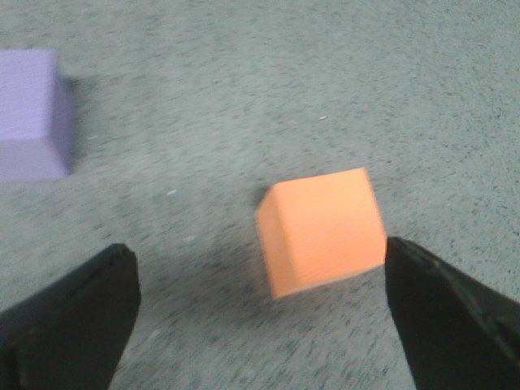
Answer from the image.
**Determine the physical width of the orange cube near (322, 230).**
Around 3.3 in.

**How far is the orange cube near (322, 230) from where the picture was taken?**
Around 8.9 in.

